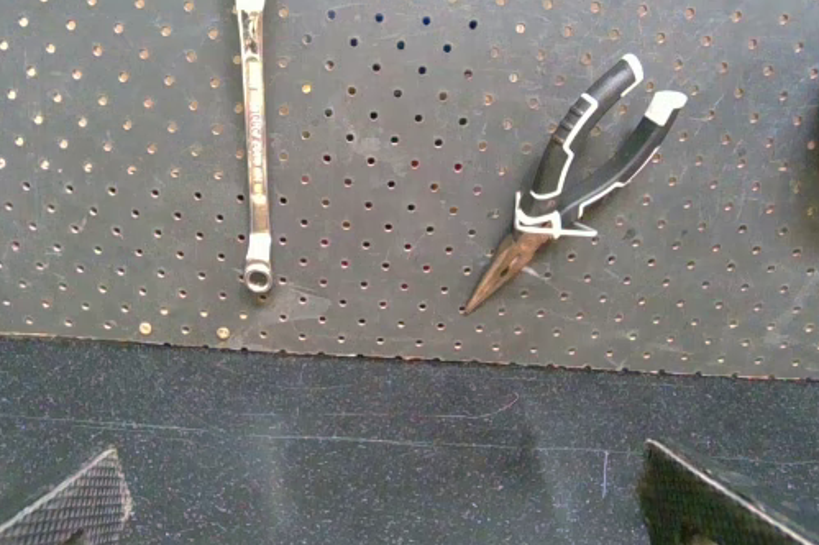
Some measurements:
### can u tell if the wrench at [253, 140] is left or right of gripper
Aligning the TCP with the wrench at [253, 140] requires a shift to the left.

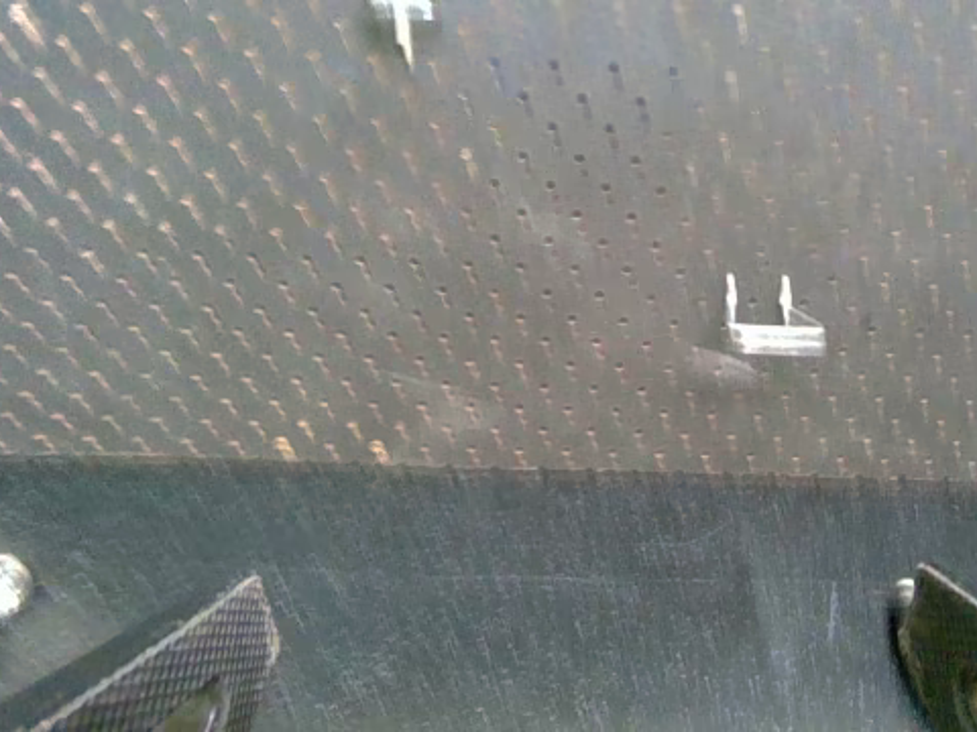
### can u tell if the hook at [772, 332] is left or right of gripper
Aligning the TCP with the hook at [772, 332] requires a shift to the right.

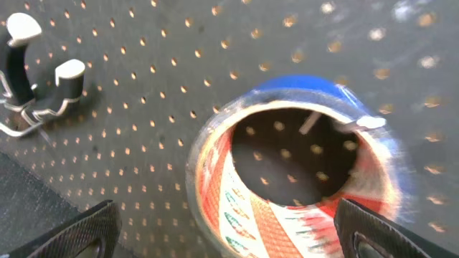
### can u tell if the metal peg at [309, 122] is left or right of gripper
Aligning the TCP with the metal peg at [309, 122] requires a shift to the right.

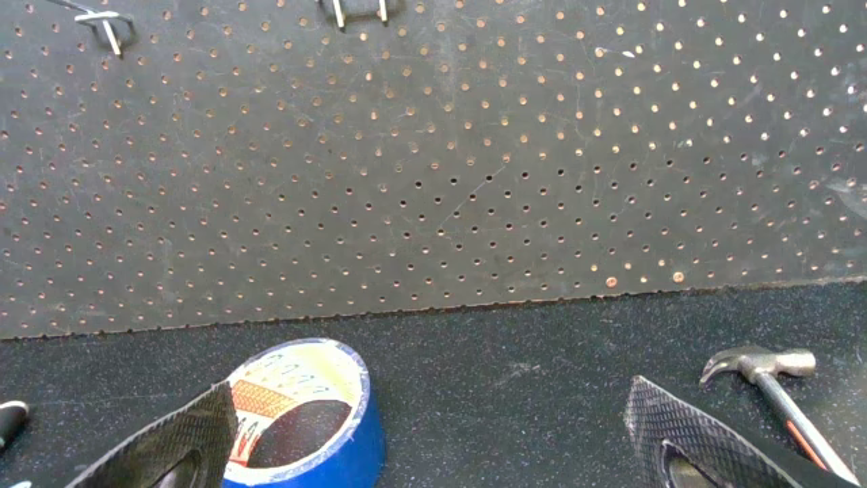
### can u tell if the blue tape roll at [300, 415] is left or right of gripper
Aligning the TCP with the blue tape roll at [300, 415] requires a shift to the left.

